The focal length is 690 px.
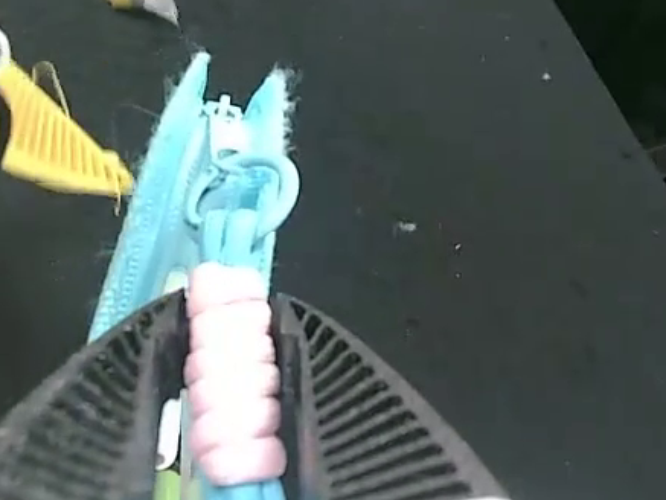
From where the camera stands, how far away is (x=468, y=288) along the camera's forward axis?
428 millimetres

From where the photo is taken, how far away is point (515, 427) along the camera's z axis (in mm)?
408

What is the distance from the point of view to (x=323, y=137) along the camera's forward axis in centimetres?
42.3

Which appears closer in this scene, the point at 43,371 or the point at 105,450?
the point at 105,450

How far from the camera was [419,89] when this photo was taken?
46.7cm

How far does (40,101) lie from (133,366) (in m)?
0.095

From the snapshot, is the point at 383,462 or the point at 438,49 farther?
the point at 438,49

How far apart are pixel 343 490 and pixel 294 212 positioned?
0.315 metres

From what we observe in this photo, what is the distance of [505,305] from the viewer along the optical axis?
1.424 ft

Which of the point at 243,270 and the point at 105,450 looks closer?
the point at 105,450

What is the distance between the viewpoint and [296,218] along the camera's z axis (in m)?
0.397

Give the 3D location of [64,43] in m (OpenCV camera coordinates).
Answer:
(-0.151, -0.116, 0.372)

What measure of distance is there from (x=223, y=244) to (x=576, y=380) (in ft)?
1.150

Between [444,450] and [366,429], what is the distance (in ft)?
0.035

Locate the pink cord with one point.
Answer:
[235,381]

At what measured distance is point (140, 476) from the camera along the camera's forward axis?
8.8 centimetres

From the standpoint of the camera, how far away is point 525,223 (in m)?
0.463

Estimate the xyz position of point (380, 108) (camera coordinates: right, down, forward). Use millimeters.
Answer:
(31, -92, 448)
